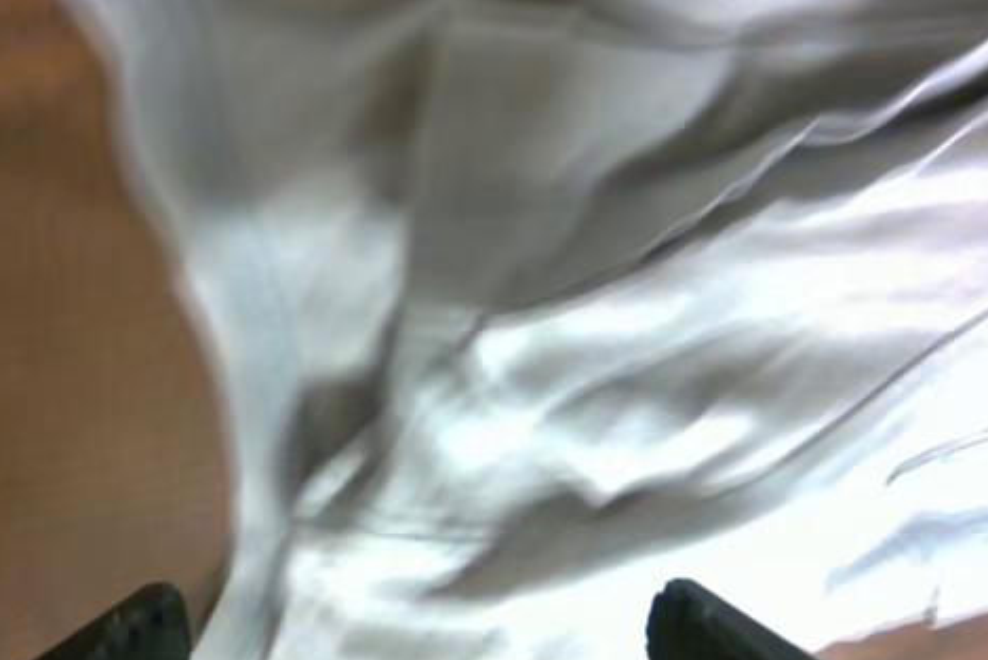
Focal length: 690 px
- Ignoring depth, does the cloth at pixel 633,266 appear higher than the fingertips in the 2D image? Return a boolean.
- true
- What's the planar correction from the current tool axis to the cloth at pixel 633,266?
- 0.048 m right / 0.027 m up
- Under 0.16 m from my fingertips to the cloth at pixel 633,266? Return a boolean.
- true
